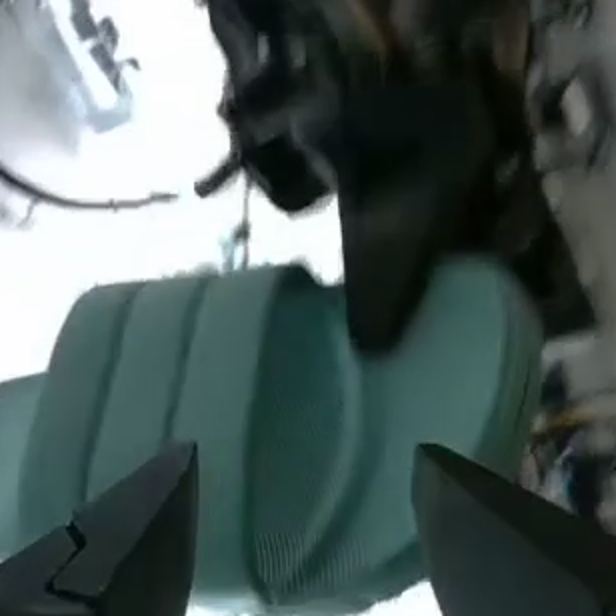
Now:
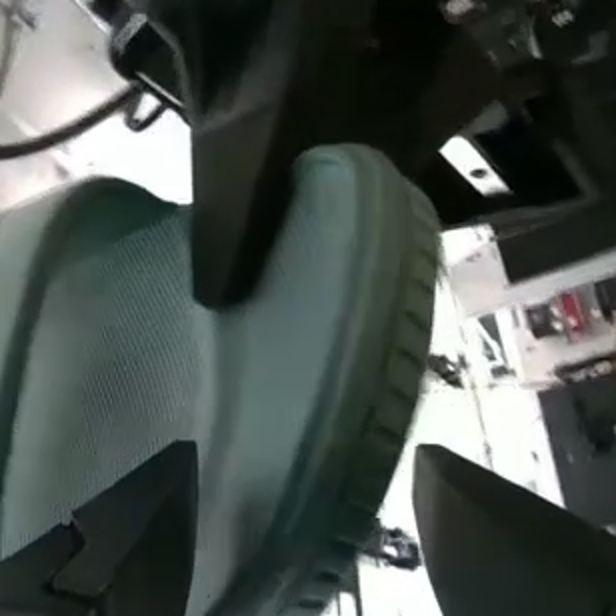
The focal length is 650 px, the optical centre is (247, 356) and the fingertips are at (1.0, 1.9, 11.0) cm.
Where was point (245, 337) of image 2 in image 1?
[387, 381]
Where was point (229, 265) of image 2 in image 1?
[388, 321]
